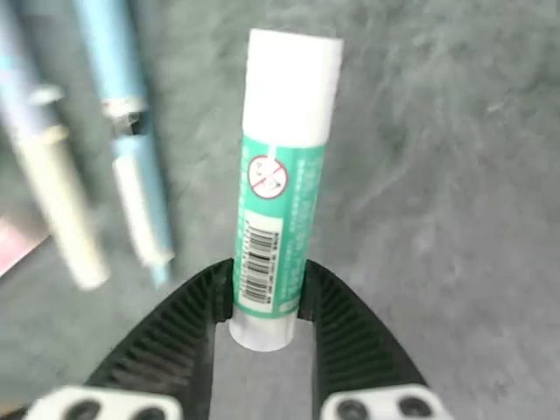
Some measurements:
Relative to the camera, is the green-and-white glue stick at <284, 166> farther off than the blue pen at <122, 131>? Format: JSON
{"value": false}
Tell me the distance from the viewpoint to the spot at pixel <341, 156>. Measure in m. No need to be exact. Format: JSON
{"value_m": 0.14}
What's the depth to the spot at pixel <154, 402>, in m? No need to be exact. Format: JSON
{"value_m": 0.07}
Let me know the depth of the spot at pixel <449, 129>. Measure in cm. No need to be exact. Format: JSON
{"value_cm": 14}
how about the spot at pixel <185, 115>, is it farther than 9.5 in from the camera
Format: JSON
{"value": false}
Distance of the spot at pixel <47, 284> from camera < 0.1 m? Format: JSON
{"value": false}
